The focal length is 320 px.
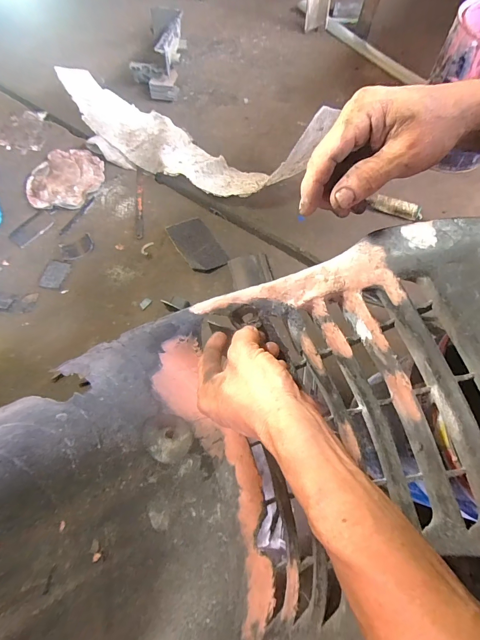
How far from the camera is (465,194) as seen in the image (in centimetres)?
60.0

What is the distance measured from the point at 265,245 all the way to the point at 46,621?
1.906 ft

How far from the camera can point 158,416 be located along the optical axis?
0.388 metres

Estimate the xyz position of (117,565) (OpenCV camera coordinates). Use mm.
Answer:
(-146, 291, 386)

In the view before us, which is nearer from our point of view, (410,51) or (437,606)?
(437,606)

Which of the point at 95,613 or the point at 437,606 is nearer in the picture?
the point at 437,606

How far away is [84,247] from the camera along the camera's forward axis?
58.0 centimetres

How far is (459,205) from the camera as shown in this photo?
59.4cm

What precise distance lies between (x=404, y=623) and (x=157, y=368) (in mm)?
282

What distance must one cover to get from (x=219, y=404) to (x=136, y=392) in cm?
16.2

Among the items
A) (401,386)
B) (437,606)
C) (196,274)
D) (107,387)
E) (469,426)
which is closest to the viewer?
(437,606)

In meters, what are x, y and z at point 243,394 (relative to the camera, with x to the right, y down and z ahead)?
(0.002, 0.054, 0.234)

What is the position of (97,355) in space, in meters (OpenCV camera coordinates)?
(-0.153, 0.038, 0.347)

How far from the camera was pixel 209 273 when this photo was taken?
1.820 ft

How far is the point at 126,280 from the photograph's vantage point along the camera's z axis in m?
0.556

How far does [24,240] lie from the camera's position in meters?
0.603

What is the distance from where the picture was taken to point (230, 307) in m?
0.319

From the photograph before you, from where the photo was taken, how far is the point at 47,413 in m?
0.372

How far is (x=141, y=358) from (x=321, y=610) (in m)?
0.273

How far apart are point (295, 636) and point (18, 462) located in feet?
1.157

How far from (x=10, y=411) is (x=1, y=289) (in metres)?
0.288

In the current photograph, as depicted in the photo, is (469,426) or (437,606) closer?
(437,606)

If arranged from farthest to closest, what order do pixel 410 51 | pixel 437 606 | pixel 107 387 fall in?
1. pixel 410 51
2. pixel 107 387
3. pixel 437 606
